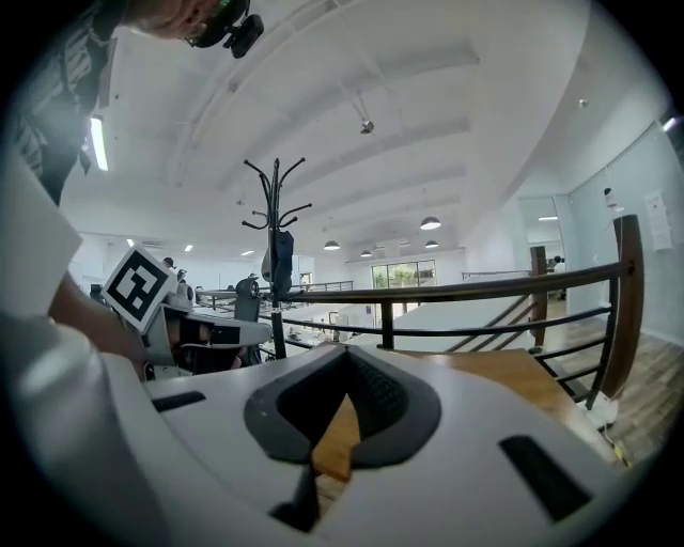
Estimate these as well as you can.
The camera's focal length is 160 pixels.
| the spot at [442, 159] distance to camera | 114.3 inches |
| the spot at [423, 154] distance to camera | 112.7 inches |
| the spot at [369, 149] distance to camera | 112.2 inches |
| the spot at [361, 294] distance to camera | 35.6 inches |
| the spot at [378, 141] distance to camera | 105.2 inches |
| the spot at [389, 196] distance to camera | 170.8 inches |
